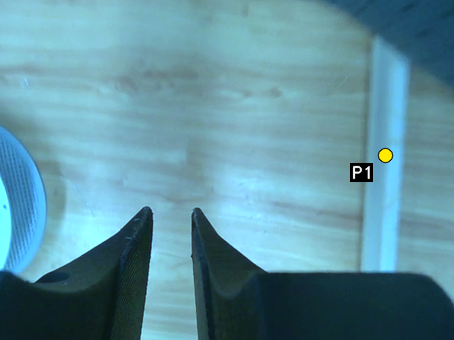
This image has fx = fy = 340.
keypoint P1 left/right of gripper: right
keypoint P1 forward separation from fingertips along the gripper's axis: 0.116 m
